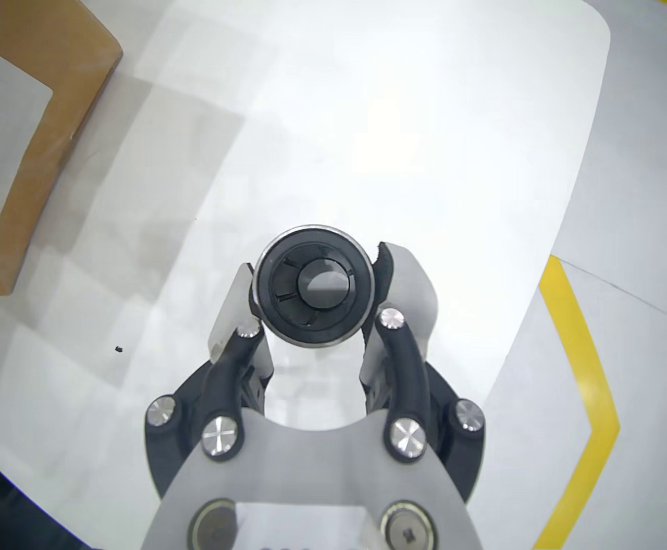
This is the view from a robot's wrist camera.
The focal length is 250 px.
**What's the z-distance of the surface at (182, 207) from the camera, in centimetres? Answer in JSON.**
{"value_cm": 18.3}

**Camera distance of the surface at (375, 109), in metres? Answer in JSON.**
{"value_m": 0.174}

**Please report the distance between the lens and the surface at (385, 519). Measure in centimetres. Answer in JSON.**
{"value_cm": 4.6}

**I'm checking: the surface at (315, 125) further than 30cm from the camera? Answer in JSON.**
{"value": false}

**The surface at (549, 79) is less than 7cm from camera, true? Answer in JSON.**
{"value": false}

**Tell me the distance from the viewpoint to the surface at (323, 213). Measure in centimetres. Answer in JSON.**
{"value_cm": 17.4}

